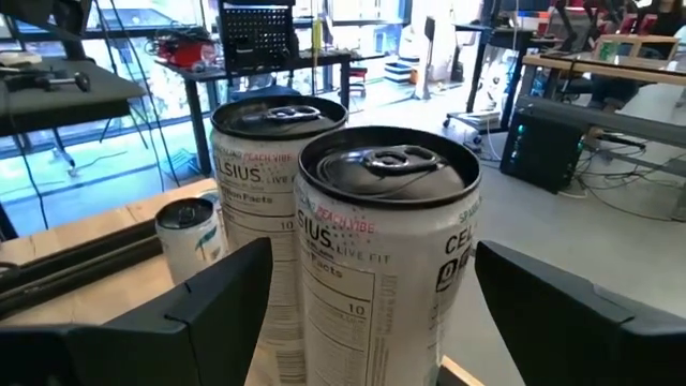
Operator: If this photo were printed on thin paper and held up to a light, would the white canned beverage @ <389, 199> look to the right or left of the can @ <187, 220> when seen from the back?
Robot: left
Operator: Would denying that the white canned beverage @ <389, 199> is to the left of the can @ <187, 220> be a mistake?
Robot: no
